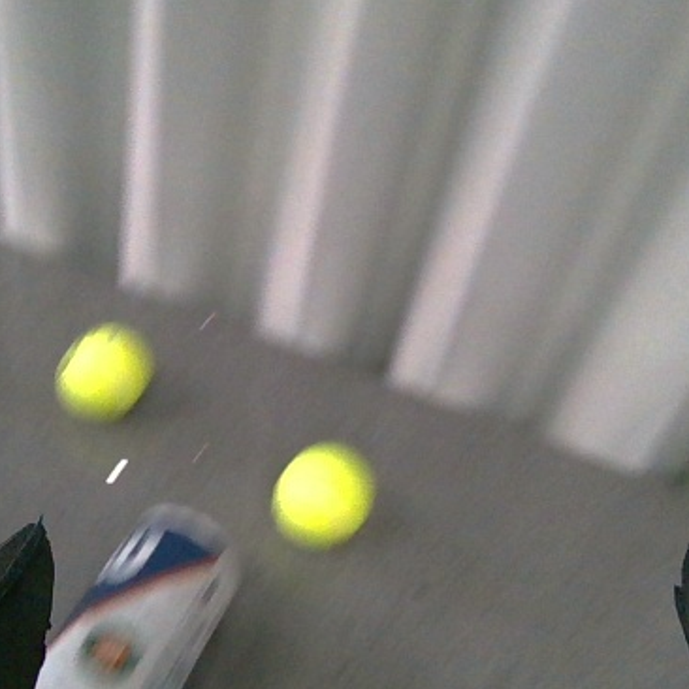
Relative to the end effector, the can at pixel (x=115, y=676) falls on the left.
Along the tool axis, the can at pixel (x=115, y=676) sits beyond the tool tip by 6.2 inches.
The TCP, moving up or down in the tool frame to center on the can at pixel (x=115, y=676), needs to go 8.9 inches down.
